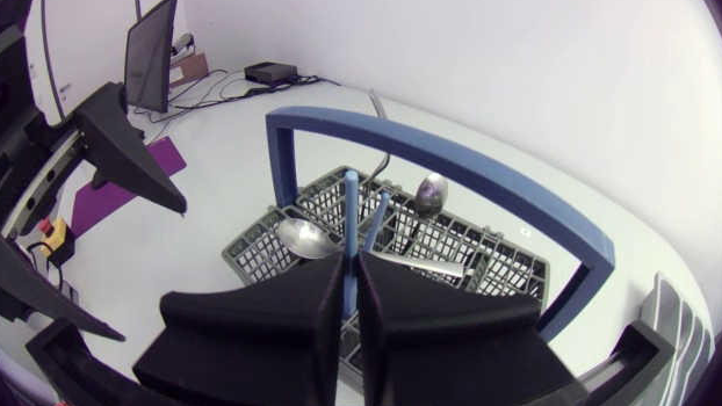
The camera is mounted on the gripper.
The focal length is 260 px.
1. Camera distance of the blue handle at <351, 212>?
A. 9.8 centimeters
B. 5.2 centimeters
A
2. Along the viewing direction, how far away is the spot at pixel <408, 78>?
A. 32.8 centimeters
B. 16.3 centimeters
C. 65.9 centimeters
C
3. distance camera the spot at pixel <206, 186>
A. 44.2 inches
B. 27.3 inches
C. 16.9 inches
C
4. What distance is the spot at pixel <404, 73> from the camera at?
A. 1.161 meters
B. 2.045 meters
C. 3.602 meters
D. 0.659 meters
D
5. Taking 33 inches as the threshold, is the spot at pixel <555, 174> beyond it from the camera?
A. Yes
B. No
B
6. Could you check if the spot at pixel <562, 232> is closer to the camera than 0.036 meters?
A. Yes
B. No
B
